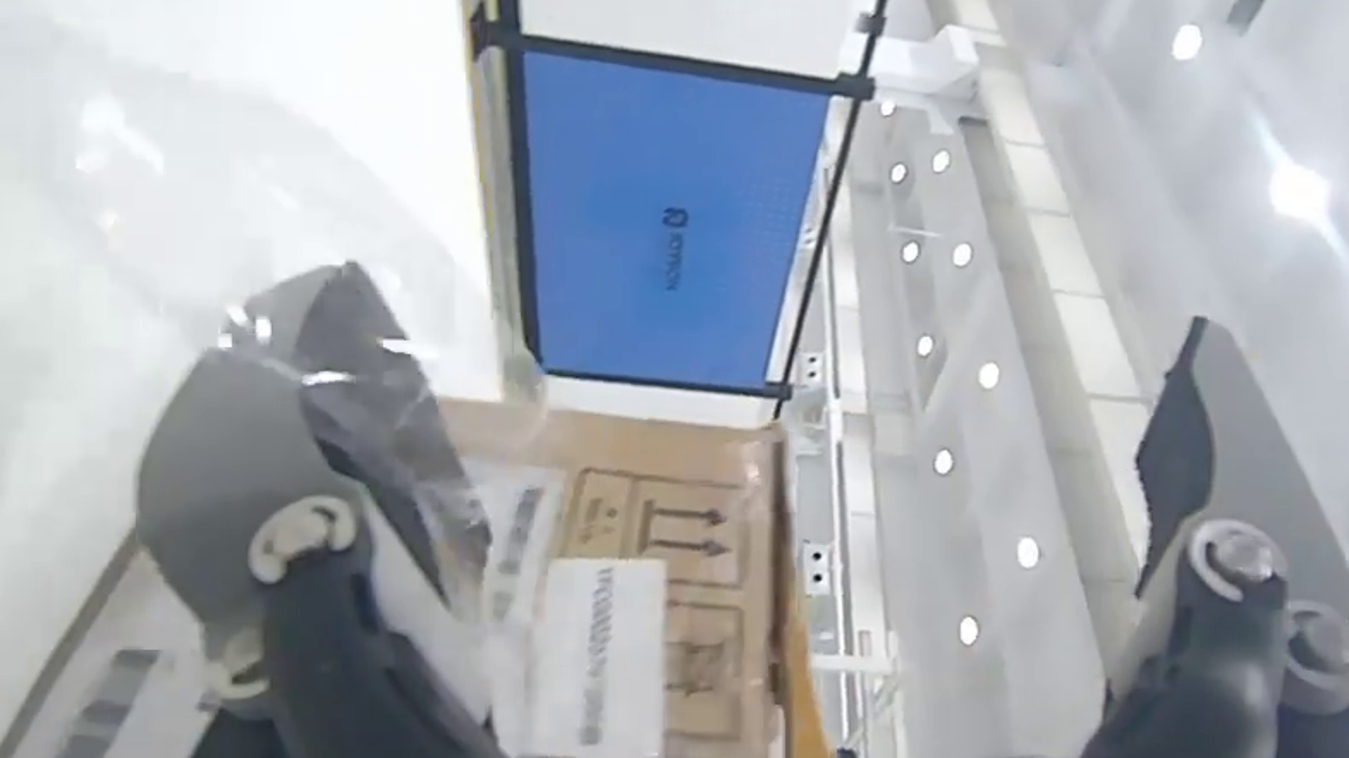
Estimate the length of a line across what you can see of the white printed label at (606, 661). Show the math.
True span ≈ 3.4 cm
Endpoints: (532, 660), (663, 662)
Span in pixels = sqrt((663 - 532)^2 + (662 - 660)^2) = 131 px
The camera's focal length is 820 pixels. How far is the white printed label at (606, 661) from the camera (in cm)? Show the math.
Depth = focal length * true span / span in pixels = 820 * 3.4 / 131 = 21.3 cm
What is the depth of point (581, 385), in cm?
336.0
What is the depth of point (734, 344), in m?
3.173
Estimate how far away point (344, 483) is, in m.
0.081
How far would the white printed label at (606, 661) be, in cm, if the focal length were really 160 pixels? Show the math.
Depth = focal length * true span / span in pixels = 160 * 3.4 / 131 = 4.2 cm
